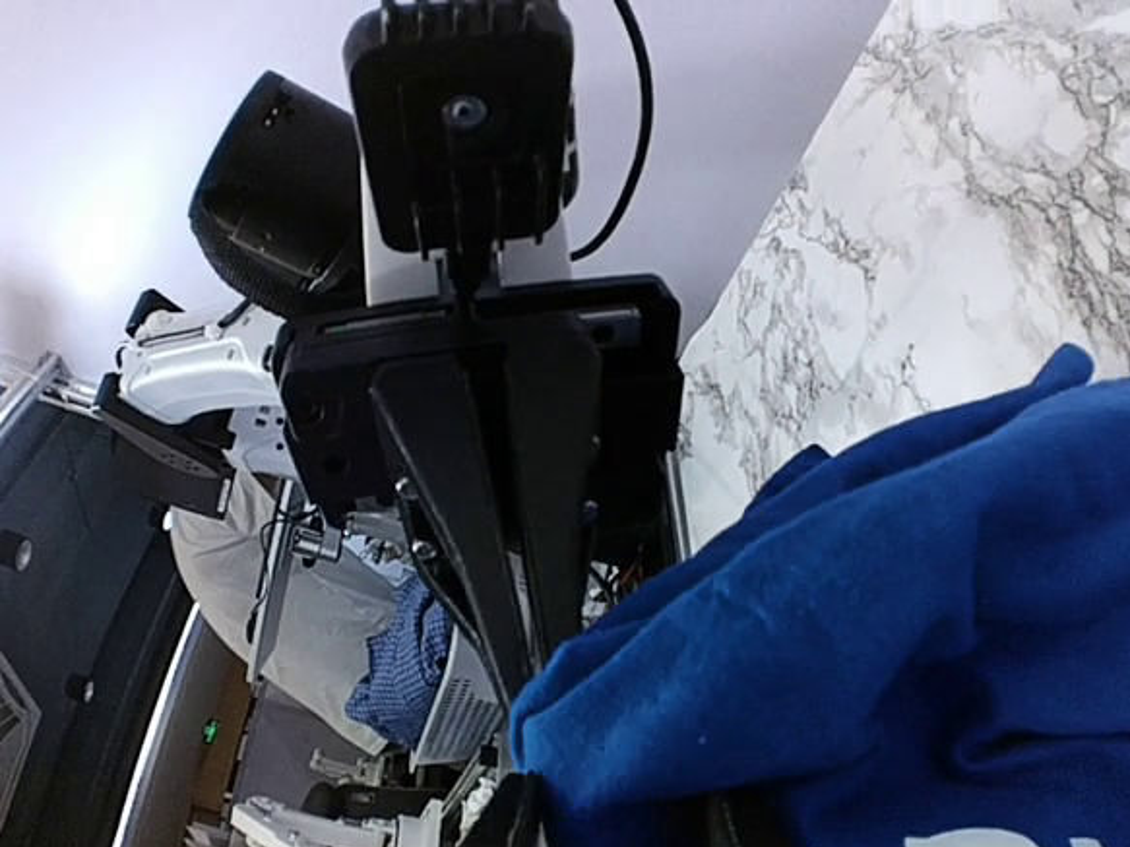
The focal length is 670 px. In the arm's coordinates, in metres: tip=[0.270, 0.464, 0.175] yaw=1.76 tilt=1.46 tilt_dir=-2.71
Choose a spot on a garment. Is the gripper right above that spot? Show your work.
Garment: at (958, 638)
Spot straight below the gripper: (1118, 804)
Gap right in the image ≈ 0.046 m (as if seen from straight overhead; perspective puts the point's pixel left of the landing spot)
Gap up in the image ≈ 0.008 m
Image right, in the arm's axes = (cos(yaw), sin(yaw)) = (cos(1.76), sin(1.76)) = (-0.188, 0.982)
Image up, in the arm's axes = (-sin(yaw), cos(yaw)) = (-0.982, -0.188)
Move = gap right * image right + gap up * image up = 0.046 * (-0.188, 0.982) + 0.008 * (-0.982, -0.188) = (-0.017, 0.044) m
New position = tip + move = (0.270, 0.464) + (-0.017, 0.044) = (0.253, 0.508) m
Distance to move = sqrt((-0.017)^2 + 0.044^2) = 0.047 m
Lined up (within 0.02 m)? 0.047 >= 0.02, so no
